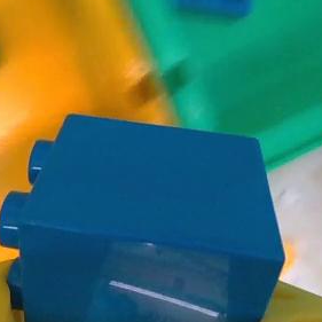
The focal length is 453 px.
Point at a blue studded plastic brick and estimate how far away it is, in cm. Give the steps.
Pixel: (148, 232)
Endpoints: (0, 222), (282, 265)
Apparent size = √((282 − 0)² + (265 − 222)²) = 285 px
True size ≈ 4.3 cm
Depth = focal length × true size / apparent size = 453 × 4.3 / 285 = 6.8 cm
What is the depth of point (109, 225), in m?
0.064
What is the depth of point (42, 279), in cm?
6.9
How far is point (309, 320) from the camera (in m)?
0.071
